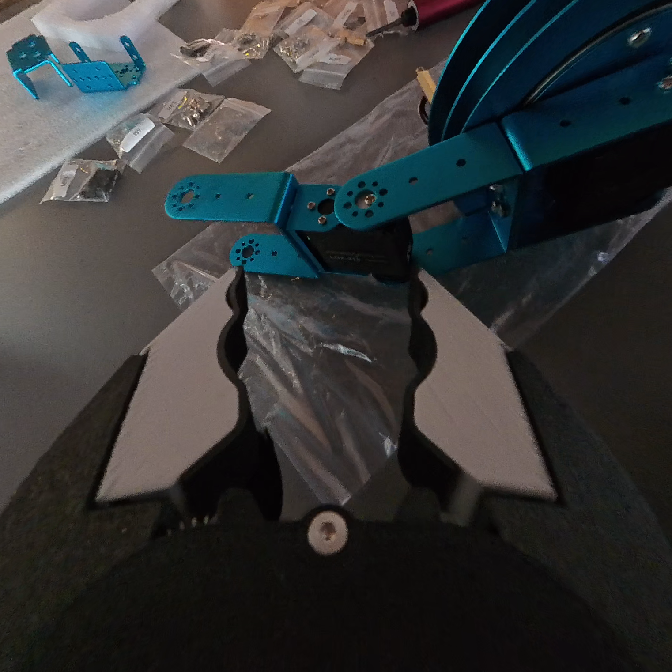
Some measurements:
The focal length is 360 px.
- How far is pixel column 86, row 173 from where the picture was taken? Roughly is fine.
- 10 inches
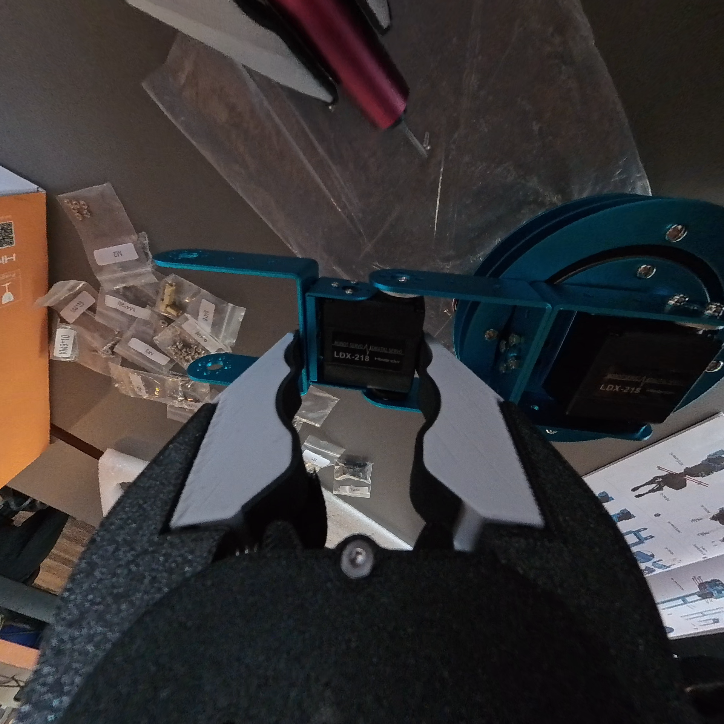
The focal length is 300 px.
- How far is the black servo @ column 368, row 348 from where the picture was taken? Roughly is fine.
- 5 inches
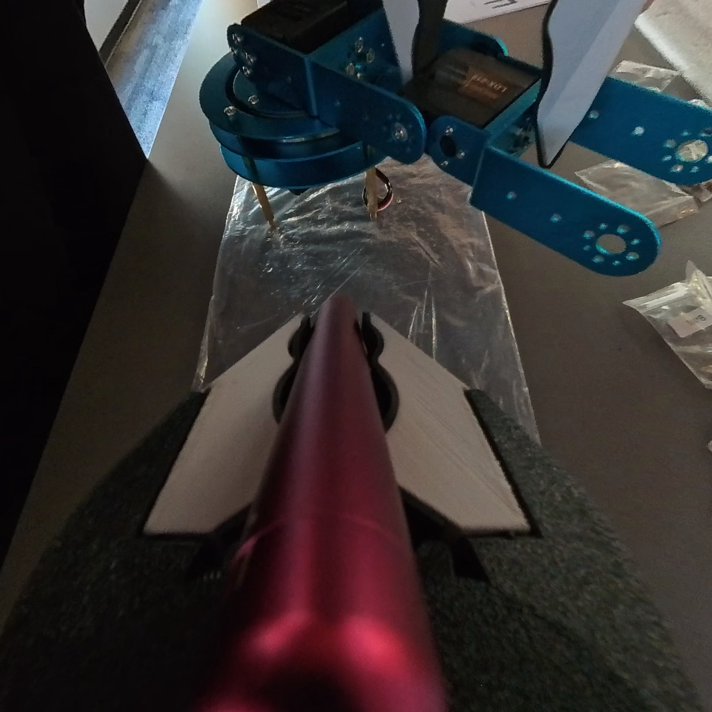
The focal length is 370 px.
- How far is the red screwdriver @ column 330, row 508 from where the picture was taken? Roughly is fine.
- 2 inches
